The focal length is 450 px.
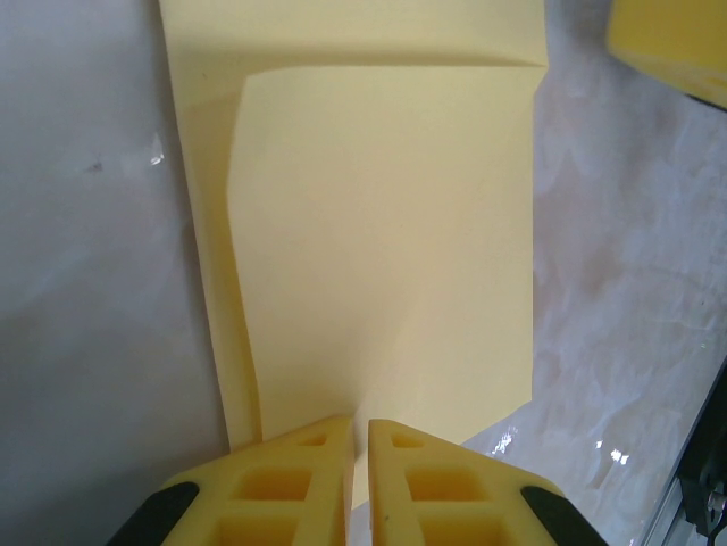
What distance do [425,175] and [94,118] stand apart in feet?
0.207

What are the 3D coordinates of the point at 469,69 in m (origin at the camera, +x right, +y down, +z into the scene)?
(0.026, -0.047, 0.102)

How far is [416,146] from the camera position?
0.095 m

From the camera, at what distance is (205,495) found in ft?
0.201

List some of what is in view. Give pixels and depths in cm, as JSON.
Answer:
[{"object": "sheet", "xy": [386, 228], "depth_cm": 9.3}]

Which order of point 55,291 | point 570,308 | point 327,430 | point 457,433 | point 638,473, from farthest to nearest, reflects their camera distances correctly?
point 638,473, point 570,308, point 457,433, point 327,430, point 55,291

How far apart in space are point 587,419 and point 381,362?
111 millimetres

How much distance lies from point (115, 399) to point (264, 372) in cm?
2.4

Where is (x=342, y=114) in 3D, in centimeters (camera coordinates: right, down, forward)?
(-0.3, -3.0, 8.3)

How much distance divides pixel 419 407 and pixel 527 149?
0.241 feet

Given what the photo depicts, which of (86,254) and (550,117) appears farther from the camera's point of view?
(550,117)

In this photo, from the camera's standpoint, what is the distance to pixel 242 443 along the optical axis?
0.261ft

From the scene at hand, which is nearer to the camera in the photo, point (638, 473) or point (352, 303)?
point (352, 303)

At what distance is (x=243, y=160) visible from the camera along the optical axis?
7.3 centimetres

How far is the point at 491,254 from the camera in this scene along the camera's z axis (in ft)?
0.379

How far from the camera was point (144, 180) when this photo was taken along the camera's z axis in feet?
0.213

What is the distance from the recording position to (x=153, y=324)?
0.225 feet

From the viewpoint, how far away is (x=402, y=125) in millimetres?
92
